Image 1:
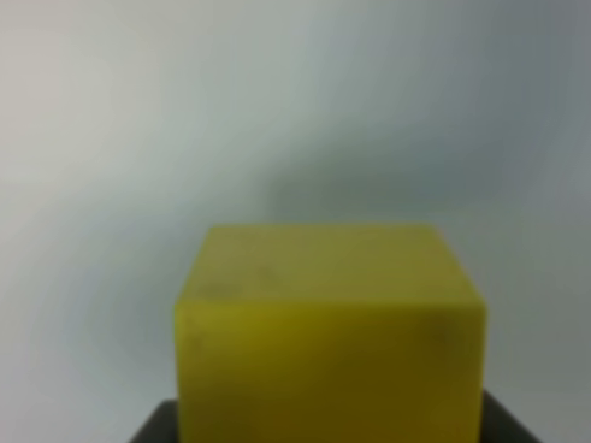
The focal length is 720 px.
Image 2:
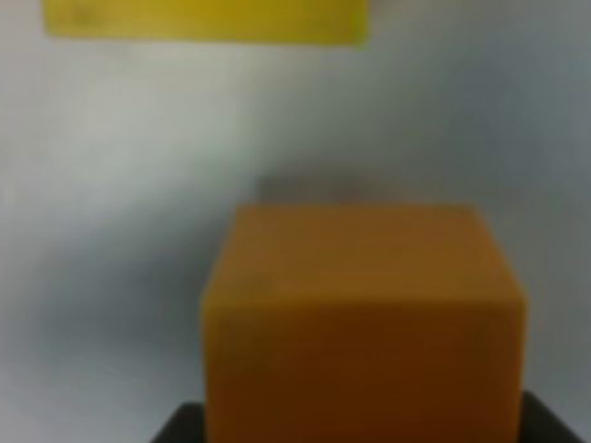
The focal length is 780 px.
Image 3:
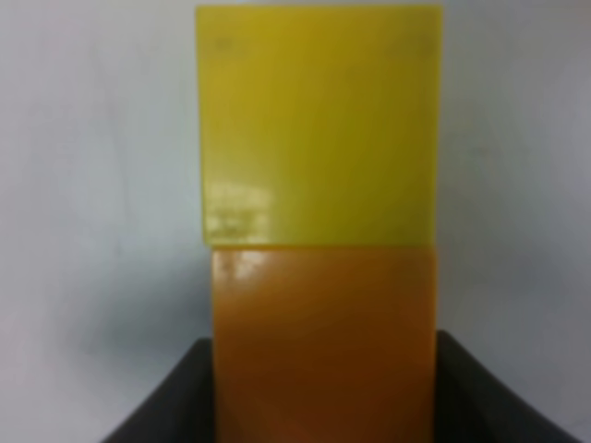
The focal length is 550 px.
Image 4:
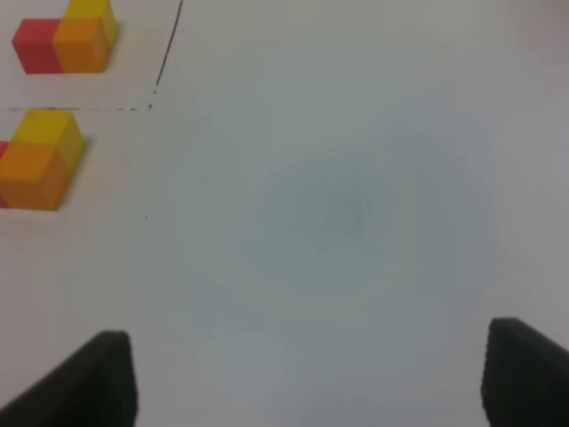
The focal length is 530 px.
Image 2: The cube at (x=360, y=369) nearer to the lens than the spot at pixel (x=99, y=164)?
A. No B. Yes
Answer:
B
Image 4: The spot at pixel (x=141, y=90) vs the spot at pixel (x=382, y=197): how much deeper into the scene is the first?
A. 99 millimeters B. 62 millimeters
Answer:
A
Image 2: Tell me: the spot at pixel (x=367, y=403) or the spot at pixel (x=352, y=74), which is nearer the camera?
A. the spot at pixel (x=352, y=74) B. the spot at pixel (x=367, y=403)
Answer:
B
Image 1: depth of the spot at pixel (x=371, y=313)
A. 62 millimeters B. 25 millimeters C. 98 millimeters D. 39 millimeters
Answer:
C
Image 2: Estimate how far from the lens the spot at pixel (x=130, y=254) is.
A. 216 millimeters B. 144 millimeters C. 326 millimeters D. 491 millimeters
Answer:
B
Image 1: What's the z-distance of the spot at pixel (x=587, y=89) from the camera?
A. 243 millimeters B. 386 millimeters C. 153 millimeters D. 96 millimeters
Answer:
C
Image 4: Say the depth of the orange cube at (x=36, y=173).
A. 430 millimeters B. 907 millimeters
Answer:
A
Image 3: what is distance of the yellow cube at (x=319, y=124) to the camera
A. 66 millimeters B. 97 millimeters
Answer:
B
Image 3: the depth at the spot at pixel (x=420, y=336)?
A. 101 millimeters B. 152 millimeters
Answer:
A
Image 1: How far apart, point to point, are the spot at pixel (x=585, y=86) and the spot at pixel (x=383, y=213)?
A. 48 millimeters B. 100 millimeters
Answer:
A
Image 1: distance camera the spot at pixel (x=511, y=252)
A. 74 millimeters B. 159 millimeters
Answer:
B
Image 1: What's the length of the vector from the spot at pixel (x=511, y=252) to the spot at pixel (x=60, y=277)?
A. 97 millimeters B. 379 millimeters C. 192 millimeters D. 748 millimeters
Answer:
A
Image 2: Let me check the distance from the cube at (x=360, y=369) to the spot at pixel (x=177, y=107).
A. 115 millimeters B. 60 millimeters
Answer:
B
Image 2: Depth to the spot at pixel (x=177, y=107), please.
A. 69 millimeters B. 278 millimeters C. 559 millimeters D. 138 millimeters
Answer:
D
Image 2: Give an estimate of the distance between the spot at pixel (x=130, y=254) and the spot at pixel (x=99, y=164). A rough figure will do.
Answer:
17 millimeters
